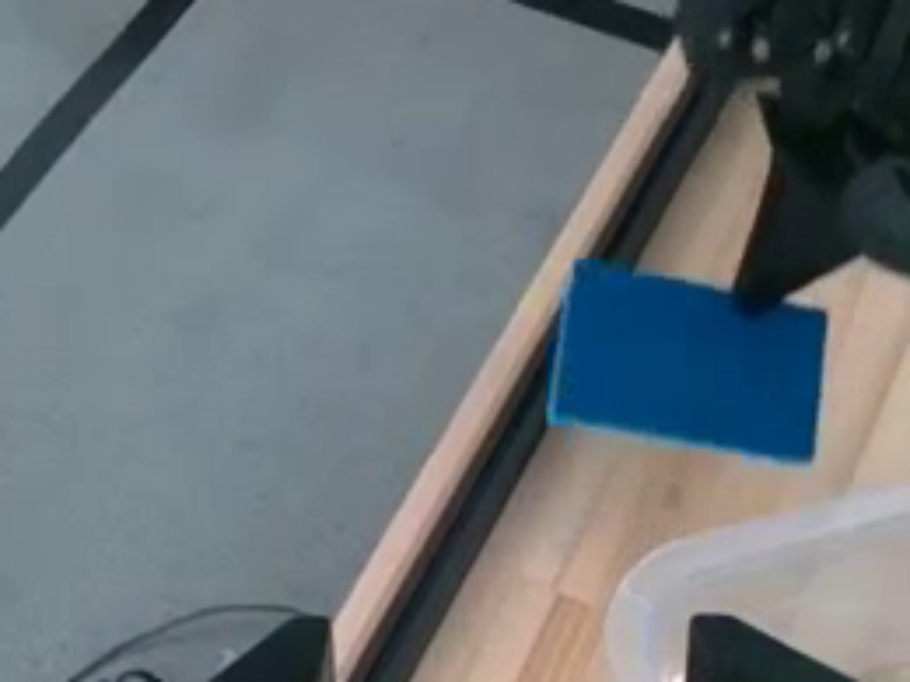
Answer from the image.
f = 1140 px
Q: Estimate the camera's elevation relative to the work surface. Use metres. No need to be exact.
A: It's 0.47 meters up.
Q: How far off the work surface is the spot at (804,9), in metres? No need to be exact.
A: It's 0.21 meters up.
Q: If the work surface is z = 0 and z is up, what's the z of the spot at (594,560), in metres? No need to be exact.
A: It's 0.00 meters up.
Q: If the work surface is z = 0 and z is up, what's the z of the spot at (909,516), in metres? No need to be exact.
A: It's 0.14 meters up.
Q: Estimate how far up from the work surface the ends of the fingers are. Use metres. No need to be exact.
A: The drop is 0.36 meters.
